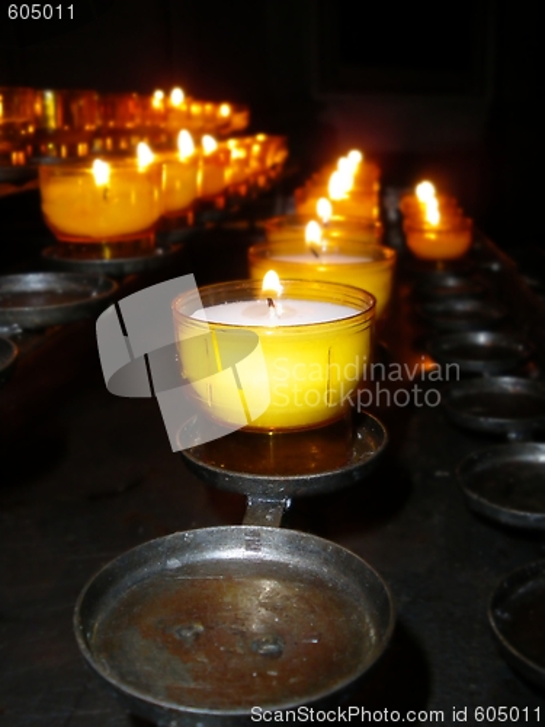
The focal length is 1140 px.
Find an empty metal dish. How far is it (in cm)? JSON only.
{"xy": [480, 351], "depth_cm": 68.8}
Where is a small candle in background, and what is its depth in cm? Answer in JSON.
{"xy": [329, 262], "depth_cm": 53.4}
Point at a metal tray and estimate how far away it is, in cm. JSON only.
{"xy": [111, 263], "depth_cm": 57.5}
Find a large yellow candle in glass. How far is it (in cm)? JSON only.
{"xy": [284, 354], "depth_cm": 40.5}
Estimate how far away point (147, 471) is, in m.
0.556
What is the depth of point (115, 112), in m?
0.792
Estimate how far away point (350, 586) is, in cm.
38.0
